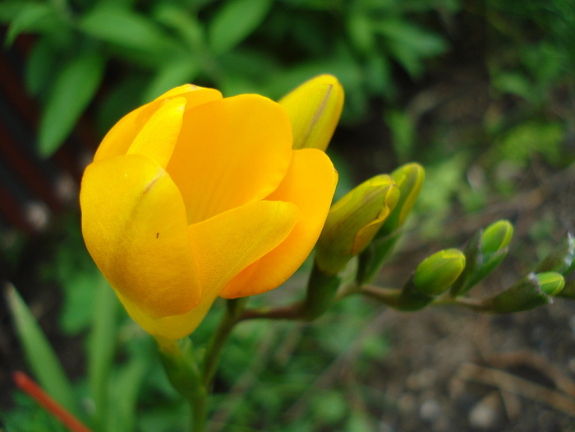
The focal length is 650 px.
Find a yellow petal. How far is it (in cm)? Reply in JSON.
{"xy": [223, 257], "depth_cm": 11.9}
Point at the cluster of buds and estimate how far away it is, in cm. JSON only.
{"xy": [439, 270], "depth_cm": 14.1}
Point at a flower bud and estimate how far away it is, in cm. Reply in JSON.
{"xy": [355, 222], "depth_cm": 13.4}
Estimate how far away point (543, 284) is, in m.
0.14
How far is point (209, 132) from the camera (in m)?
0.14
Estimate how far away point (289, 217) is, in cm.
11.8
